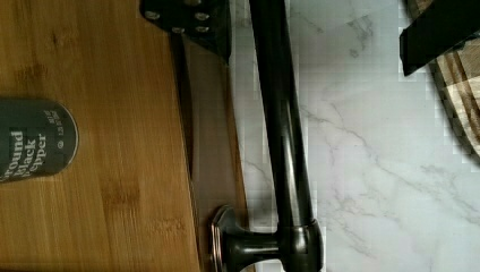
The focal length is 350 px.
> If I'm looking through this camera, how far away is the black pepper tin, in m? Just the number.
0.162
